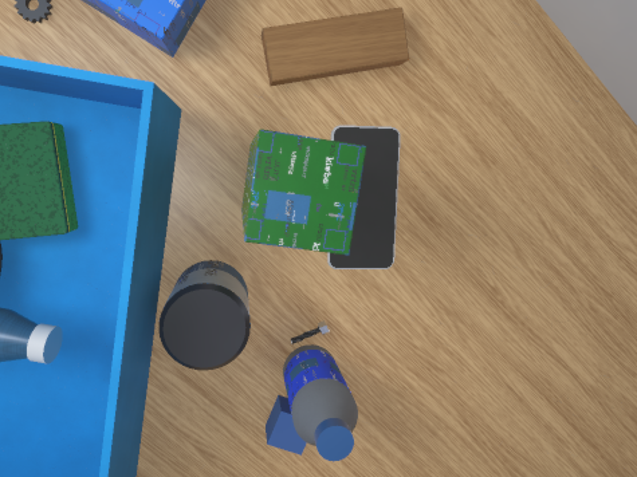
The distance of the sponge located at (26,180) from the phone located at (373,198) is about 12.7 in.
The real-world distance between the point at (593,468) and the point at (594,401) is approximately 3.3 in.
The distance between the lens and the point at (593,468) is 24.7 in.
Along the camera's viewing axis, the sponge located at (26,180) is 17.6 in out.
